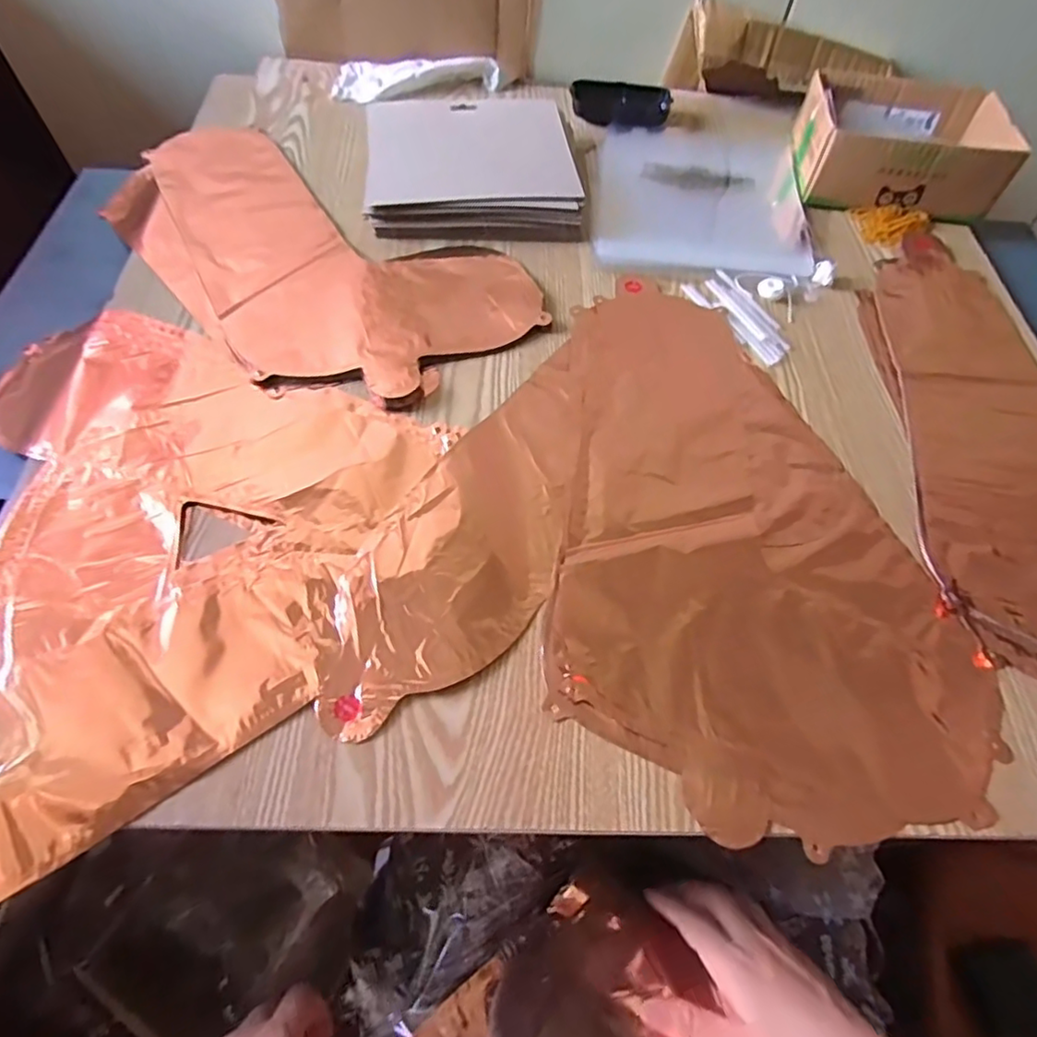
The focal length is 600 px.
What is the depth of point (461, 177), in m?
0.570
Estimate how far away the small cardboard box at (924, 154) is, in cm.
60.7
